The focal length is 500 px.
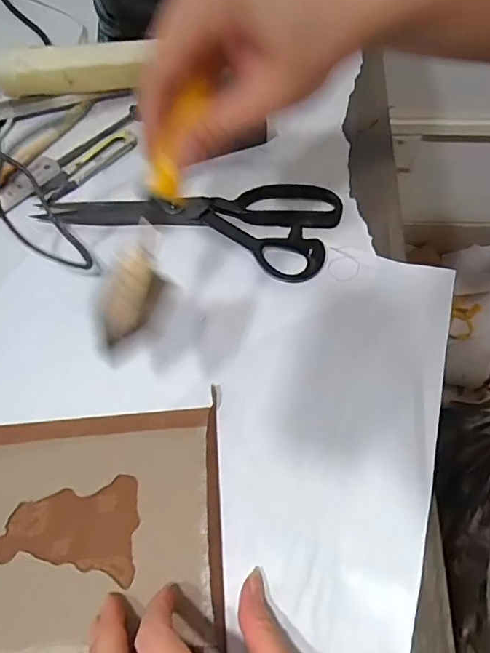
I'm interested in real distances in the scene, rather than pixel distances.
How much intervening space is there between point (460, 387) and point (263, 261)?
35.19 inches

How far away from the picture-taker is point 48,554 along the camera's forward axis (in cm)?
32.0

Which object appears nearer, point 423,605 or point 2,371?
point 423,605

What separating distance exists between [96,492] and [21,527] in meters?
0.049

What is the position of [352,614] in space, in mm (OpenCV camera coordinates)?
(63, 170, 299)

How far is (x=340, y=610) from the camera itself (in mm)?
301

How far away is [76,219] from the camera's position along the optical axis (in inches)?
16.59

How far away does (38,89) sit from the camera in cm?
47.2

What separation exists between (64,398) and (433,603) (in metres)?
0.271

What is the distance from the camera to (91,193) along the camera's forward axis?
0.434m

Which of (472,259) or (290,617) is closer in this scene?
(290,617)

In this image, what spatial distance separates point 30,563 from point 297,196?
0.331 m

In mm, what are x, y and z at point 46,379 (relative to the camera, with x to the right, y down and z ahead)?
(-141, 38, 363)

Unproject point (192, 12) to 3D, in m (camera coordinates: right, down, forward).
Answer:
(-0.023, -0.139, 0.220)

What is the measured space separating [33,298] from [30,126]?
0.197 metres

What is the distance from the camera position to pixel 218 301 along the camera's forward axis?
39.2cm

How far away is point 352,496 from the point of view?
328mm

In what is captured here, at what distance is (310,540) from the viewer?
318 millimetres

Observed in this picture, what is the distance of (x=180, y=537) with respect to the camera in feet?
1.061

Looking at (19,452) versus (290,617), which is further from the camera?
(19,452)

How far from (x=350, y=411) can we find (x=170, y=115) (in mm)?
225

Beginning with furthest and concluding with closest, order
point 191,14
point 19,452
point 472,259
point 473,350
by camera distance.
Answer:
point 472,259 → point 473,350 → point 19,452 → point 191,14

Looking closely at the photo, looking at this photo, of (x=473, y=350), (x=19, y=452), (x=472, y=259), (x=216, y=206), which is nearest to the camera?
(x=19, y=452)
